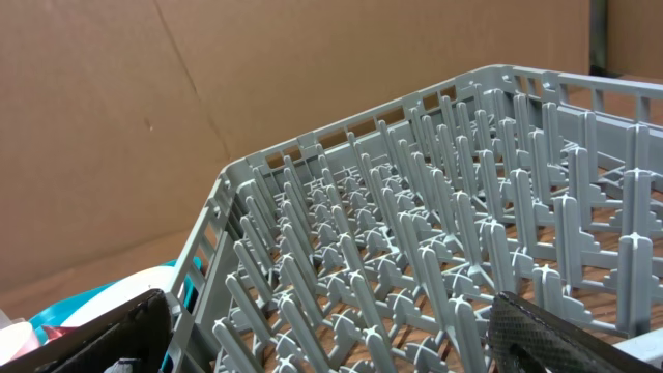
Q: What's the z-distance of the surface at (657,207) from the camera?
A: 287 mm.
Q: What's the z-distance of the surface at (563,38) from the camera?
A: 559 mm.
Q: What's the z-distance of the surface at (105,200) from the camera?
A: 624 mm.
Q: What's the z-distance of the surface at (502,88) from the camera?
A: 540 mm.
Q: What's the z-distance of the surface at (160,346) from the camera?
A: 90 mm.
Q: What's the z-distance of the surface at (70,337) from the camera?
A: 65 mm.
